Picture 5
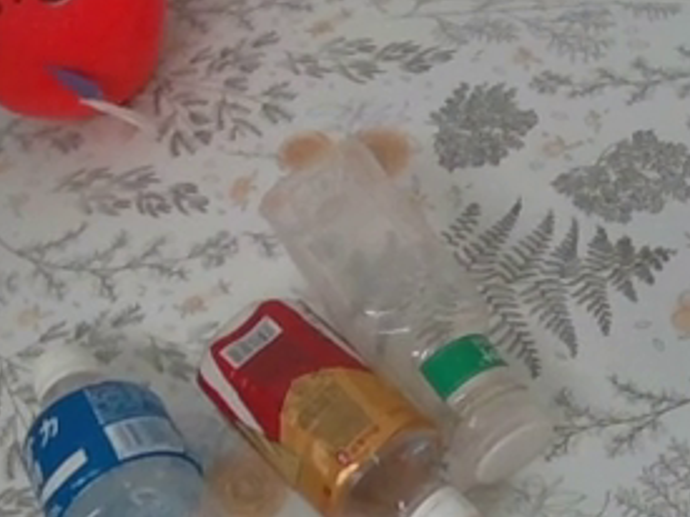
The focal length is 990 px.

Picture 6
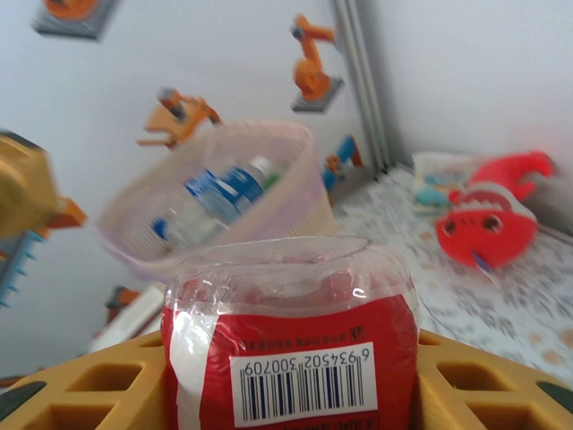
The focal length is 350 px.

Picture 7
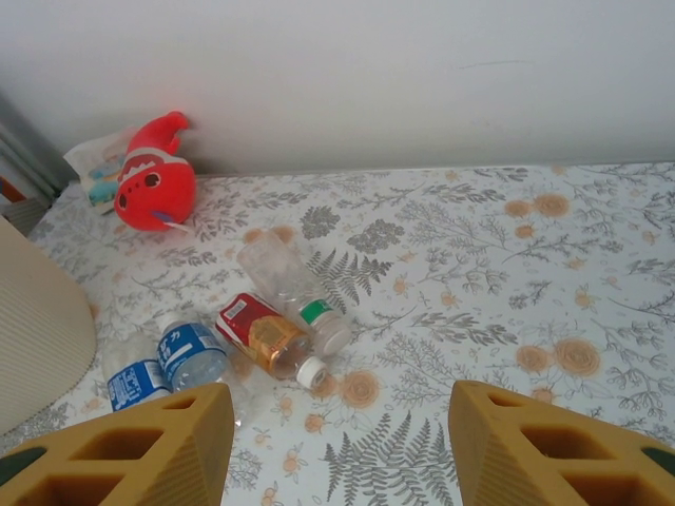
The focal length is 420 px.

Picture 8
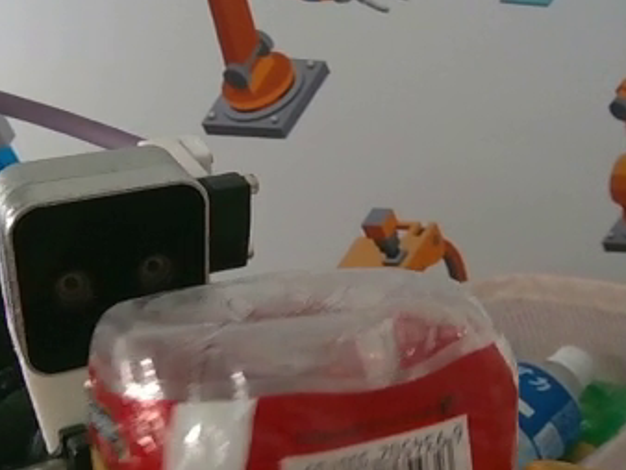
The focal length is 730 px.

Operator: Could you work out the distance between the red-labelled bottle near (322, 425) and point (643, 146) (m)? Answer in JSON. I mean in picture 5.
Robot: {"estimate_m": 0.225}
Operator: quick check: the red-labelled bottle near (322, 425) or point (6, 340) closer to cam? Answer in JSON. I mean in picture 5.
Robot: {"estimate": "red-labelled bottle near (322, 425)"}
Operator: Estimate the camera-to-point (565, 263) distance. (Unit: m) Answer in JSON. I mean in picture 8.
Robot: {"estimate_m": 0.761}
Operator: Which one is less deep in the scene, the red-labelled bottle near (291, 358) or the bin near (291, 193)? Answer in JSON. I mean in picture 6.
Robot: {"estimate": "red-labelled bottle"}
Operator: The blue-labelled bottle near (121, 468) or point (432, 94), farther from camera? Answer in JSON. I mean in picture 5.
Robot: {"estimate": "point (432, 94)"}
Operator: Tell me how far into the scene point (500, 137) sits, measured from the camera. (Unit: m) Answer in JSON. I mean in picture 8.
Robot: {"estimate_m": 0.716}
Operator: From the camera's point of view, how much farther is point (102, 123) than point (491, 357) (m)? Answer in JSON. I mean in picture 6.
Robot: {"estimate_m": 0.484}
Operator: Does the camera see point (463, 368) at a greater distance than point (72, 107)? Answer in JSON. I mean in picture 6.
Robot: {"estimate": false}
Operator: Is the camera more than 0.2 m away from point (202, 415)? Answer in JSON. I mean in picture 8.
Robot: {"estimate": false}
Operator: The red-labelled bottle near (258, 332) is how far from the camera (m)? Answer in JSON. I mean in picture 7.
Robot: {"estimate_m": 0.431}
